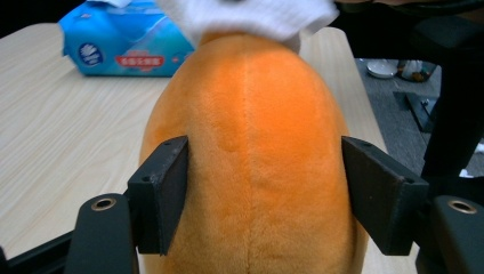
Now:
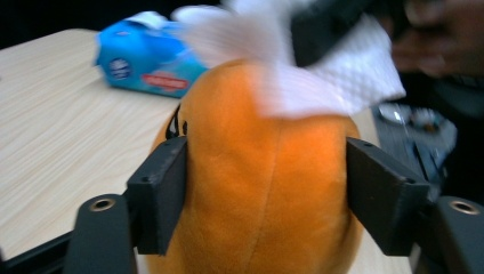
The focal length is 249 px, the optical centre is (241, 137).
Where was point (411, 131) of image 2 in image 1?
[401, 84]
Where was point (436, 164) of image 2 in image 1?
[427, 111]
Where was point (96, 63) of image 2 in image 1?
[64, 53]
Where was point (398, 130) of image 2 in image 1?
[388, 84]
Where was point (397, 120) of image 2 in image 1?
[386, 73]
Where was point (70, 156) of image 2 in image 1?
[54, 149]
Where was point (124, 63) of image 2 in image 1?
[93, 48]
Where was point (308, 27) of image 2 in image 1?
out of view
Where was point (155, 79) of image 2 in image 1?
[129, 60]
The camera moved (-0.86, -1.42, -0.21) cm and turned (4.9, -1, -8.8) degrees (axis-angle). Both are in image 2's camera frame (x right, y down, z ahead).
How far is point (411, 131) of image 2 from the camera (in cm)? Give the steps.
Match in image 1: (401, 84)
Lens distortion: small
Corrected for the turn = (401, 84) rotated by (-4.9, 1, 8.8) degrees = (410, 131)
Shift in x = 410 - 411 = -1 px, too small to triangulate
Depth ~ 144.1 cm
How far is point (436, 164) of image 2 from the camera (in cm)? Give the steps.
Match in image 1: (427, 111)
Lens distortion: small
Corrected for the turn = (427, 111) rotated by (-4.9, 1, 8.8) degrees = (434, 162)
Shift in x = 434 - 436 = -2 px, too small to triangulate
Depth ~ 121.4 cm
